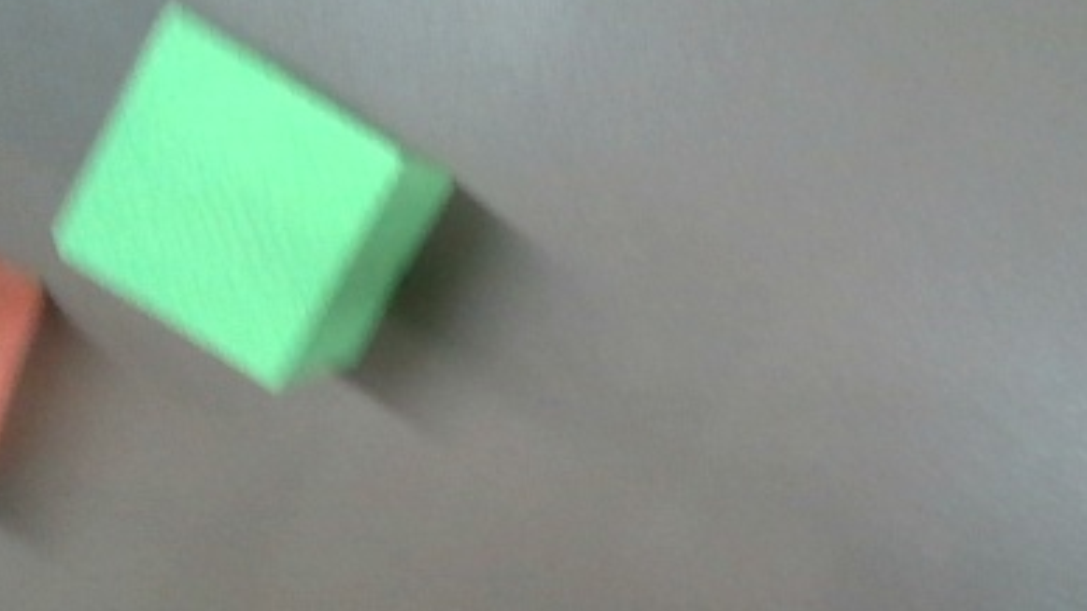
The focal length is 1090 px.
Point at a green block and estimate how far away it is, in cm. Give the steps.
Pixel: (233, 206)
Edges: (173, 326), (318, 92)
Apparent span = √((318 - 173)² + (326 - 92)²) = 275 px
Real span ≈ 6.3 cm
Depth = focal length · real span / apparent span = 1090 · 6.3 / 275 = 25.0 cm
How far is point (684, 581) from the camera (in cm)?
31.6
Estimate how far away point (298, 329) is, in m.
0.248
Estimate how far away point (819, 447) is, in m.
0.307
